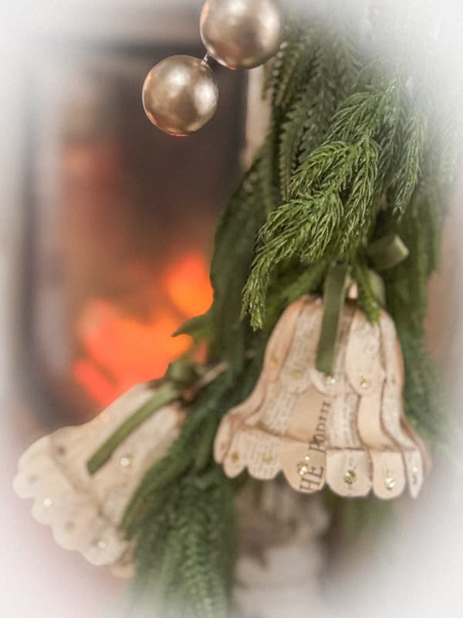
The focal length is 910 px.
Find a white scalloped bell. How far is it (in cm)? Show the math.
Position in the image: (327, 412)
Edges: (255, 387), (424, 446)
Size in pixels = sqrt((424 - 255)^2 + (446 - 387)^2) = 179 px
Real size: about 9.4 cm
Depth = focal length * real size / size in pixels = 910 * 9.4 / 179 = 47.8 cm
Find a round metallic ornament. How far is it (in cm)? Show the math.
Position in the image: (180, 94)
Edges: (170, 134), (190, 56)
Size in pixels = sqrt((190 - 170)^2 + (134 - 56)^2) = 81 px
Real size: about 3.6 cm
Depth = focal length * real size / size in pixels = 910 * 3.6 / 81 = 40.4 cm
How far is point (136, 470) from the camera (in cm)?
54.8
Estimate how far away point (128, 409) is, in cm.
56.3
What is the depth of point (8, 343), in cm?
66.0
